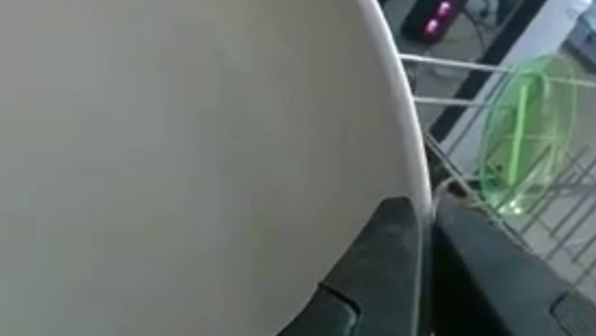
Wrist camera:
Tell me the distance from the viewpoint to the surface at x=284, y=181. Use millimetres. Answer in a sentence. The z-distance from the camera to the surface at x=284, y=181 is 144 millimeters.
The surface at x=434, y=44 is how far from the camera? Use millimetres. Answer in a sentence. In camera coordinates, the surface at x=434, y=44 has a depth of 3608 millimeters.
Between the surface at x=29, y=120 and the surface at x=241, y=332, how far is it? Use millimetres. Answer in a sentence. The surface at x=241, y=332 and the surface at x=29, y=120 are 69 millimeters apart.
How far is the surface at x=352, y=326 from where the picture was taken? Use millimetres. Answer in a sentence. From the lens, the surface at x=352, y=326 is about 68 millimeters away.
How much distance lies between the surface at x=352, y=326 and the surface at x=74, y=115, point to point? Use millimetres. Answer in a sentence. The estimated distance from the surface at x=74, y=115 to the surface at x=352, y=326 is 115 millimeters.
I'd like to know the distance between the surface at x=434, y=44 and the surface at x=284, y=181. Use millimetres. Answer in a sentence. The Euclidean distance from the surface at x=434, y=44 to the surface at x=284, y=181 measures 3597 millimeters.
how far away is the surface at x=74, y=115 from the camera in this shot
Use millimetres. Answer in a sentence. From where the picture was taken, the surface at x=74, y=115 is about 165 millimeters away.
From the camera's point of view, is the surface at x=241, y=332 or the surface at x=341, y=269 farther away? Answer in a sentence. For the surface at x=341, y=269 versus the surface at x=241, y=332, the deeper object is the surface at x=241, y=332.
